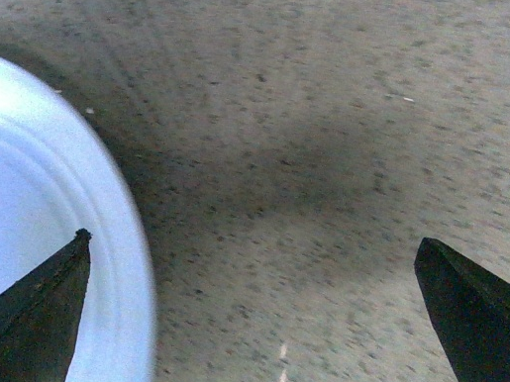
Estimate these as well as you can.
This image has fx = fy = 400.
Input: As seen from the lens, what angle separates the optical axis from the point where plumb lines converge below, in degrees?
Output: 6 degrees
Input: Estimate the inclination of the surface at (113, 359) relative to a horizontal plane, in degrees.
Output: 21 degrees
